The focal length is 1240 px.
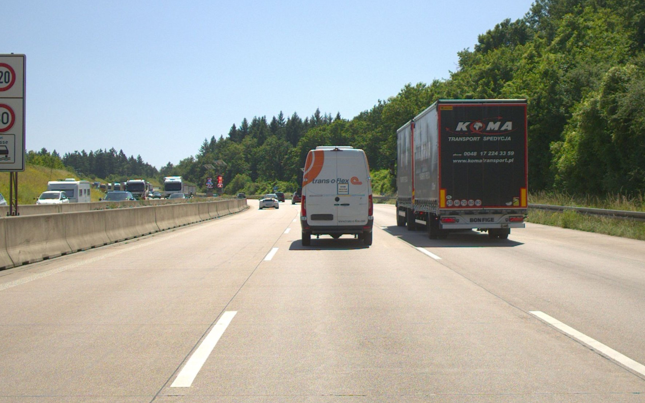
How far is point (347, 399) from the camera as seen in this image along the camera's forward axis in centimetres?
915

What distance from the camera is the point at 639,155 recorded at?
55.2 meters

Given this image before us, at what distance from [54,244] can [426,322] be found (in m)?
16.1

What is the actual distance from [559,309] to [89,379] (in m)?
7.64

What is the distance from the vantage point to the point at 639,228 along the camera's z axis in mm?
38797

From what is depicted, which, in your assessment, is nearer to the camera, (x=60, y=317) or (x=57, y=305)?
(x=60, y=317)

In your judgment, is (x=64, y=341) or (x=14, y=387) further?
(x=64, y=341)

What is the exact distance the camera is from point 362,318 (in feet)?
49.2

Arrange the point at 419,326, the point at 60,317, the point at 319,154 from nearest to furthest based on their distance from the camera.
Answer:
the point at 419,326 → the point at 60,317 → the point at 319,154

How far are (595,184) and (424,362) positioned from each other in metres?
54.7

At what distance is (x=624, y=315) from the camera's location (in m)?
15.2

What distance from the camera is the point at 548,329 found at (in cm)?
1380

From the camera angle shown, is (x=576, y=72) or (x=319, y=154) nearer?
(x=319, y=154)

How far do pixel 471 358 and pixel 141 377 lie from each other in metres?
3.06

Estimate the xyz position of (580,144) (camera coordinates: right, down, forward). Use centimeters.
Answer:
(1418, -312, 6837)

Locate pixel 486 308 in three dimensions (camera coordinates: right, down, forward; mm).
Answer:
(2108, 1371, 15986)

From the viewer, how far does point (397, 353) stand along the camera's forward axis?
38.6ft

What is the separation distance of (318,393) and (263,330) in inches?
165

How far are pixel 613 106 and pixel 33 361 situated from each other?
49469 millimetres

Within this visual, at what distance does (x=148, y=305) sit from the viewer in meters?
16.8

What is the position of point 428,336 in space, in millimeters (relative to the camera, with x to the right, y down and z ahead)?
(1113, 1417, 13105)

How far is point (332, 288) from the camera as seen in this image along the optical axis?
64.4ft

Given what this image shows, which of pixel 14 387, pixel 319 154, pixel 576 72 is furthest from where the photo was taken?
pixel 576 72
